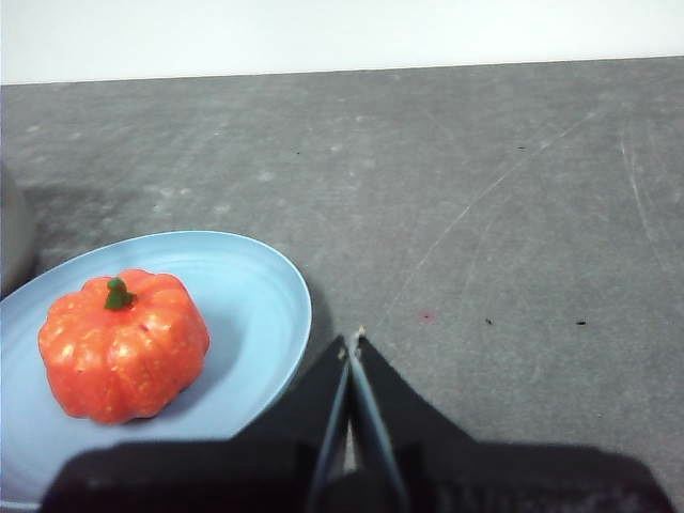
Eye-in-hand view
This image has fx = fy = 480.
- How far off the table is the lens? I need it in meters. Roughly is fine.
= 0.21
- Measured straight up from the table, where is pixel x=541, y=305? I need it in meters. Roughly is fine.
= 0.00
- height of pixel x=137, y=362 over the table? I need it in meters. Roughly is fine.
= 0.05
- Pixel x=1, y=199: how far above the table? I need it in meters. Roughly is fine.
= 0.08
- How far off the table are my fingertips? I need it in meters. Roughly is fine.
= 0.11
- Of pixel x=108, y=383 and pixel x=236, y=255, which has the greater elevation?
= pixel x=108, y=383
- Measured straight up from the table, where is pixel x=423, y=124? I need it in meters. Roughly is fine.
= 0.00
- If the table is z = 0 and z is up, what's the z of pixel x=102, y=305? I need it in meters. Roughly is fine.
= 0.06
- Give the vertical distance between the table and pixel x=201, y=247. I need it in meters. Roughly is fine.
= 0.02
